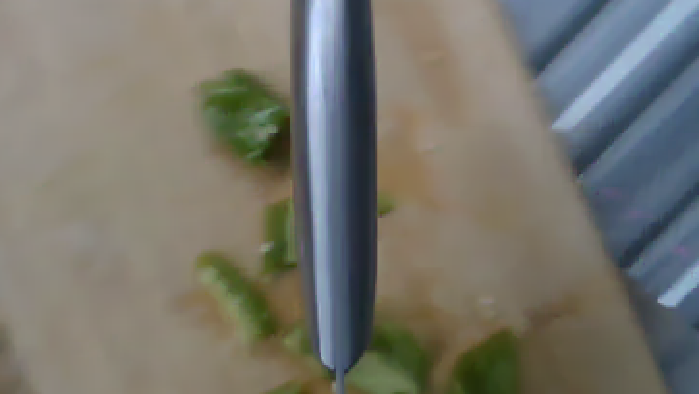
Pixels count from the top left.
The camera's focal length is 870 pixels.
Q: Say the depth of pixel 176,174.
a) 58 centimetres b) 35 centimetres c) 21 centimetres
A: b) 35 centimetres
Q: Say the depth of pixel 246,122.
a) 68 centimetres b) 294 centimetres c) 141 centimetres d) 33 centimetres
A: d) 33 centimetres
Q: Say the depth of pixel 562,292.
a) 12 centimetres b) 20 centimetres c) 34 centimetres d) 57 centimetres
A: c) 34 centimetres
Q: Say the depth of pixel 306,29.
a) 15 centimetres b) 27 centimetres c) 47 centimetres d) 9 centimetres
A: a) 15 centimetres
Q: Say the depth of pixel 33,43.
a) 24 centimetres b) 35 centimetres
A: b) 35 centimetres
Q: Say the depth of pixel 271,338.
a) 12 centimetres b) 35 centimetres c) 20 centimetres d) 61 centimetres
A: b) 35 centimetres
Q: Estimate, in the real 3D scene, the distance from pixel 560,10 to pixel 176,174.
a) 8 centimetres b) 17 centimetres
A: b) 17 centimetres
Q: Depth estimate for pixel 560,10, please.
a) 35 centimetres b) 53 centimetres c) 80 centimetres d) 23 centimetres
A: a) 35 centimetres
